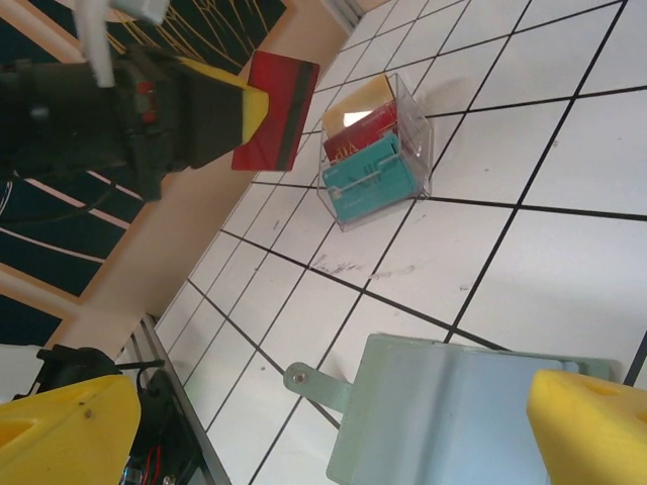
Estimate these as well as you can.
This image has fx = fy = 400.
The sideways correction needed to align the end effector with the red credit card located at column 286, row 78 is 0.028 meters to the left.
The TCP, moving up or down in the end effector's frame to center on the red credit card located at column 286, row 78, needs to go 0.054 meters up.
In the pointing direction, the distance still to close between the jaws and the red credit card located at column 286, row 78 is 0.230 meters.
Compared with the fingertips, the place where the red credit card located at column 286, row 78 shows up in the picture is higher.
